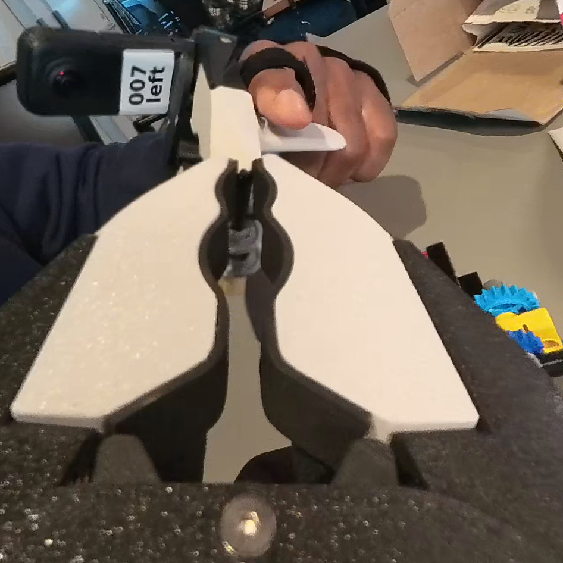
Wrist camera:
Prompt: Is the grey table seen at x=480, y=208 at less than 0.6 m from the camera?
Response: Yes.

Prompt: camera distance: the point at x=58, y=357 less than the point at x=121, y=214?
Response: Yes.

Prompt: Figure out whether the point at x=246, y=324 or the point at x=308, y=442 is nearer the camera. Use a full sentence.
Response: Comparing the point at x=308, y=442 and the point at x=246, y=324, the smaller distance from the camera belongs to the point at x=308, y=442.

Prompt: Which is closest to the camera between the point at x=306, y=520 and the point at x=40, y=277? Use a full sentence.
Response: The point at x=306, y=520 and the point at x=40, y=277 differ in depth, and the closer of them is the point at x=306, y=520.

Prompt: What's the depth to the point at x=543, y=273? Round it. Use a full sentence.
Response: The z-distance from the camera to the point at x=543, y=273 is 0.24 m.

